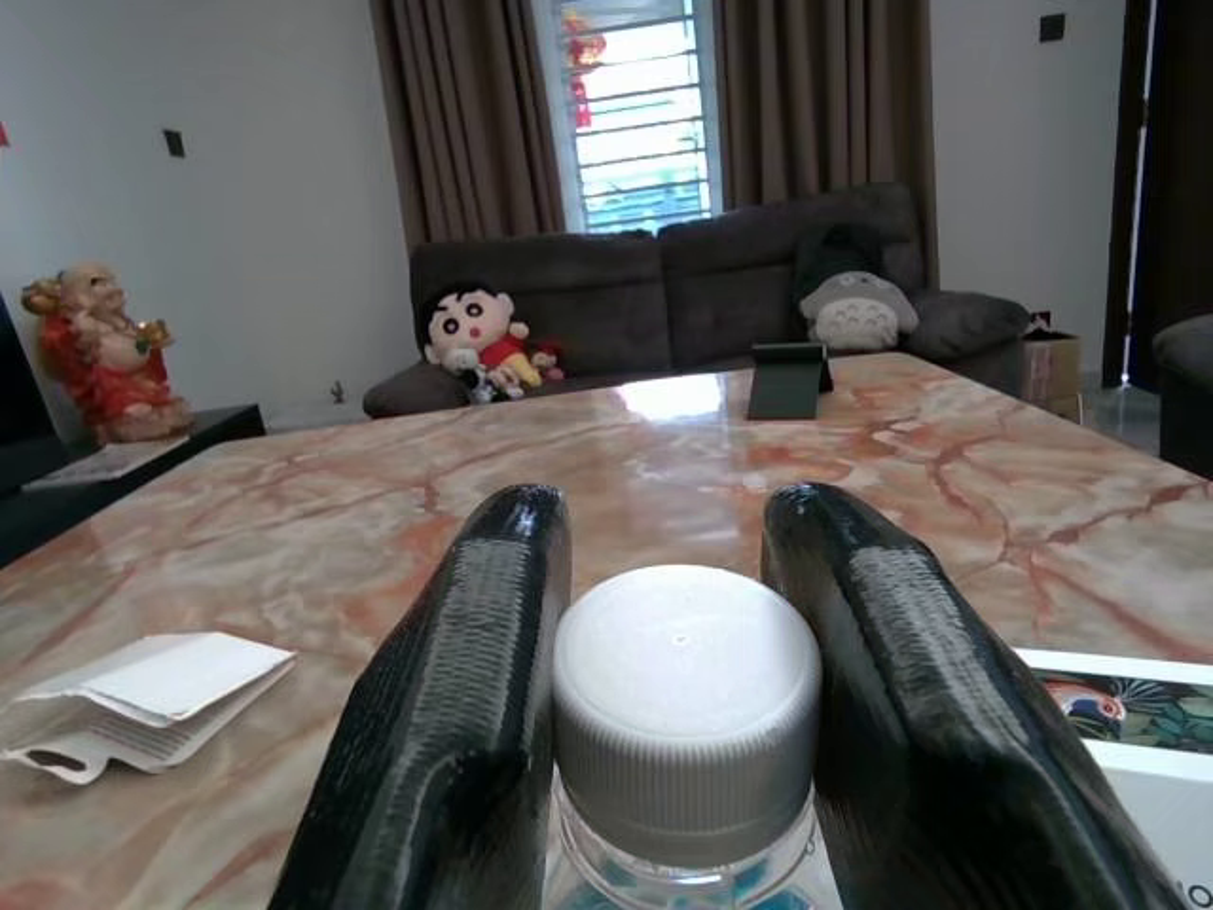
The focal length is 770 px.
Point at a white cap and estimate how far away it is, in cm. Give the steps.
Pixel: (688, 668)
Edges: (687, 565), (687, 867)
Apparent size = 867 - 565 = 302 px
Physical size ~ 3.1 cm
Depth = focal length * physical size / apparent size = 770 * 3.1 / 302 = 7.9 cm
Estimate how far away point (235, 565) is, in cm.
56.8
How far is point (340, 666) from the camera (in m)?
0.410
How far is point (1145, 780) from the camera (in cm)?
22.4
